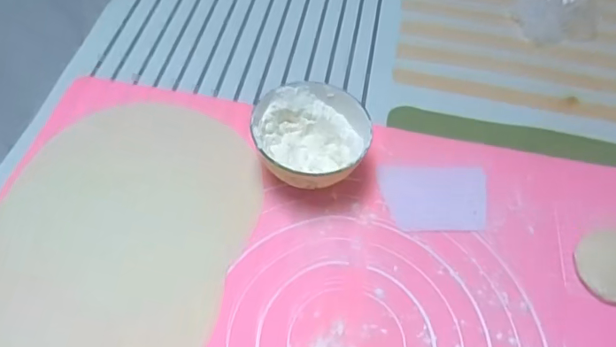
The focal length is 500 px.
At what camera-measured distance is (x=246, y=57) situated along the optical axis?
0.632 metres

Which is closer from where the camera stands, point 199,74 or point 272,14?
point 199,74

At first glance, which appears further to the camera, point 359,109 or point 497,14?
point 497,14

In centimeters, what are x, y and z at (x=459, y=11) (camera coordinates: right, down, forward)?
(21.5, -22.9, 71.3)

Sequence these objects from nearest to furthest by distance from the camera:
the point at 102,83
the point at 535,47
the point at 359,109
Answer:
the point at 359,109 < the point at 102,83 < the point at 535,47

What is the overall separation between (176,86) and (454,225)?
35.5 centimetres

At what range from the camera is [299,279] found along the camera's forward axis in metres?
0.459

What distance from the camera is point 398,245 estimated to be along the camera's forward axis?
1.597 feet

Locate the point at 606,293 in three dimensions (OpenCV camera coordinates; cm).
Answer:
(27.5, 11.1, 45.8)

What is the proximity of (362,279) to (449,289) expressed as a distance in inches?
3.19

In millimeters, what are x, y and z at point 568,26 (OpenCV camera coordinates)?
(355, -200, 685)

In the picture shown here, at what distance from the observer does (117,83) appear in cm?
59.4

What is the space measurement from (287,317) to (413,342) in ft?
0.366

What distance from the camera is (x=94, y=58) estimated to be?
612 mm

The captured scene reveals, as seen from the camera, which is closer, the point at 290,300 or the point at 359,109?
the point at 290,300

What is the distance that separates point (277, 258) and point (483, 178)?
0.769ft

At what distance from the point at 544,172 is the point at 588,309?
0.148 metres

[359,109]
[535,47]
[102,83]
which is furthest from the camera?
[535,47]

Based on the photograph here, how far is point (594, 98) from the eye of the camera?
61.5cm

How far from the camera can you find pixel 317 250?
1.563 feet

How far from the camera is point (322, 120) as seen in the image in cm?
52.6

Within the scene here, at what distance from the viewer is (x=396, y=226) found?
0.500 meters

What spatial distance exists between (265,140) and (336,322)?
0.623 ft
